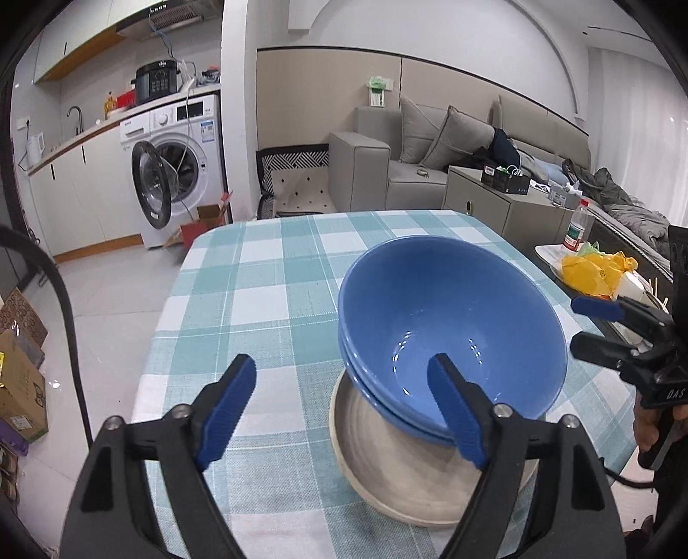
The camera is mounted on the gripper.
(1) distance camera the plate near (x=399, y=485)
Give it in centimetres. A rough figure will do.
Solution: 16cm
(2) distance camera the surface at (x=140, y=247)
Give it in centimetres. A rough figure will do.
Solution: 137cm
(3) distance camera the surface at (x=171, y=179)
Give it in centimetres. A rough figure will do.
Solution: 102cm
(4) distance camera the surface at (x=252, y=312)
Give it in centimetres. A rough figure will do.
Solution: 33cm
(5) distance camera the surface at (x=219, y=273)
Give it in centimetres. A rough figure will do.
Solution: 40cm
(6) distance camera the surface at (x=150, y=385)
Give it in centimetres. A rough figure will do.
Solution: 22cm
